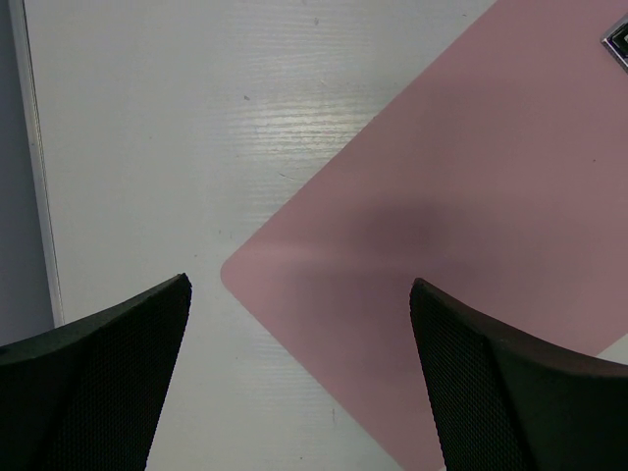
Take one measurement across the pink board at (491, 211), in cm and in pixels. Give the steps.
Actual size ≈ 21.3 cm
Endpoints: (389, 106), (614, 339)
Size in the image = √((614 - 389)² + (339 - 106)²) = 324 px
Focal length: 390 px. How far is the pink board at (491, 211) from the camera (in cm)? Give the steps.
Depth = focal length · actual size / size in the image = 390 · 21.3 / 324 = 25.6 cm
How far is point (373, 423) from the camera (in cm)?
27.9
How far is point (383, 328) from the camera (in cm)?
26.7
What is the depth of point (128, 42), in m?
0.26
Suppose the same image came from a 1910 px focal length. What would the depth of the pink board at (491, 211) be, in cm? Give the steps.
Depth = focal length · actual size / size in the image = 1910 · 21.3 / 324 = 125.6 cm
